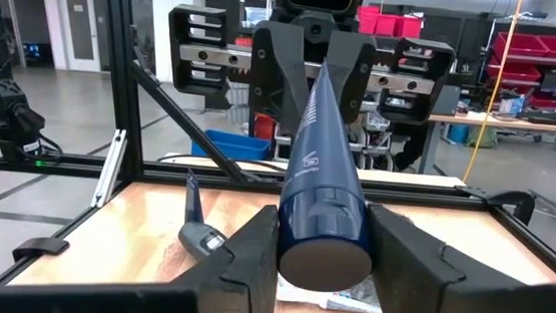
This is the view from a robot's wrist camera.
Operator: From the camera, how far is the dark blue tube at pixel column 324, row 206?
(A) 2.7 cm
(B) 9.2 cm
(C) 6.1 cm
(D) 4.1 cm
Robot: (B)
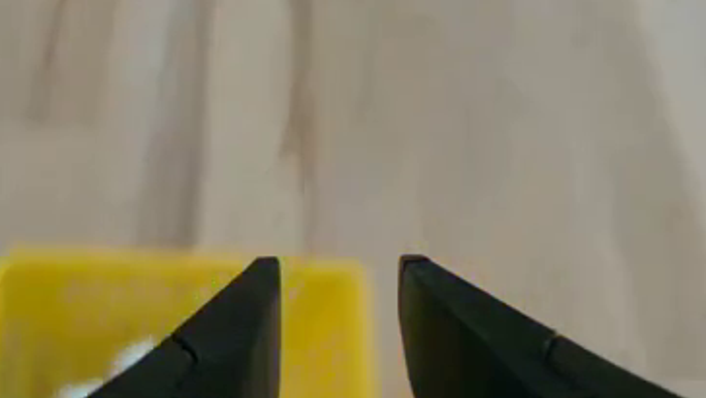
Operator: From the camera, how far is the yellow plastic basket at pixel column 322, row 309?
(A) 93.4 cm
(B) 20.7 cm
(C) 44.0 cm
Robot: (B)
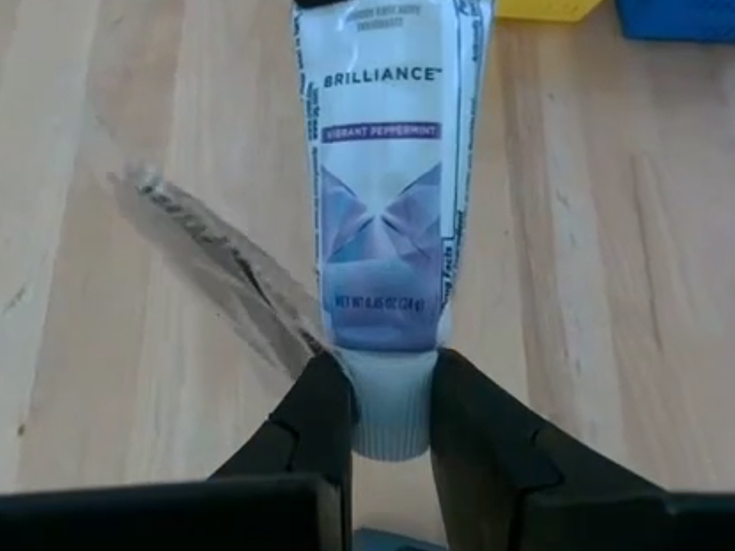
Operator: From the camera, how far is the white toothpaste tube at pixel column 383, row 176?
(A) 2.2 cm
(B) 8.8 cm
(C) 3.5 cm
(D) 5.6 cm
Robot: (B)
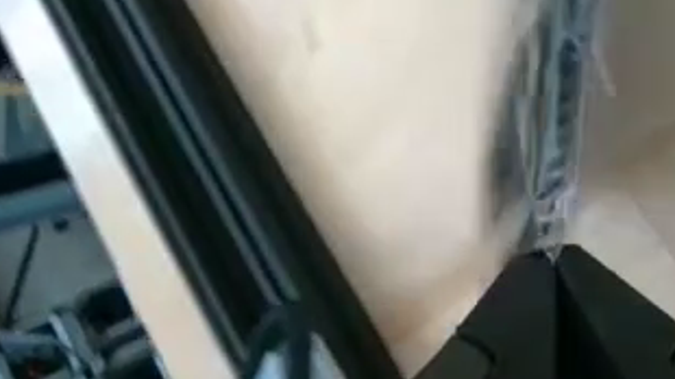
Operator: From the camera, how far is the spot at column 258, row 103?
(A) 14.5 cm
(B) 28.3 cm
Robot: (B)
